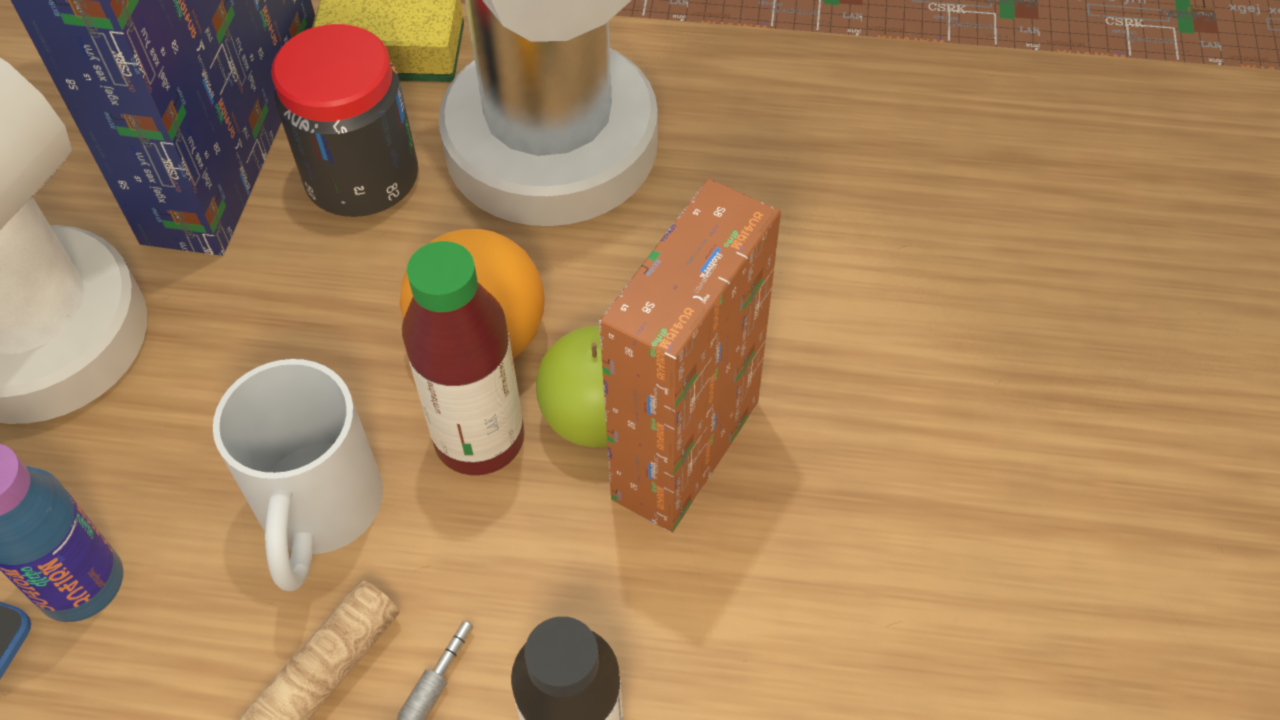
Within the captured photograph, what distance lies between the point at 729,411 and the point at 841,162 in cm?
22.2

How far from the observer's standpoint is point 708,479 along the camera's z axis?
0.69m

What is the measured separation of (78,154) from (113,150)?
0.13 meters

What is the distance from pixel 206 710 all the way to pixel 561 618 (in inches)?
7.85

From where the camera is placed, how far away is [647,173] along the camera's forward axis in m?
0.80

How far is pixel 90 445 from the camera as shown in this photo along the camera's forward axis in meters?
0.71

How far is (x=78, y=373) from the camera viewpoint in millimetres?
699

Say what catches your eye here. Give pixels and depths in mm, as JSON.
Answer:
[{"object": "box", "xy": [687, 351], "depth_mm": 550}, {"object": "mug", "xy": [289, 436], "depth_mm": 688}]

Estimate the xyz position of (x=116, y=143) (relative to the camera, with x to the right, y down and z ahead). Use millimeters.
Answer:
(-279, -115, 705)

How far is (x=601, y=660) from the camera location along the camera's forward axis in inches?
21.87

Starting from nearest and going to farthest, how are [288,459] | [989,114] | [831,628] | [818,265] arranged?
[831,628] → [288,459] → [818,265] → [989,114]

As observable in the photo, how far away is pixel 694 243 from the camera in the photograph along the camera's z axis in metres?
0.57

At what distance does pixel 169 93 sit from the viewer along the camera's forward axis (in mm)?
685

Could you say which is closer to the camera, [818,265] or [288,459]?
[288,459]

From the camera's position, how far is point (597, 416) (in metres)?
0.66

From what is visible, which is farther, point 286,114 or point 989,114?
point 989,114

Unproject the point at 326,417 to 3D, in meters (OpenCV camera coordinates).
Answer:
(-0.161, 0.030, 0.679)

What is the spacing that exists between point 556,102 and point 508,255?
102 millimetres
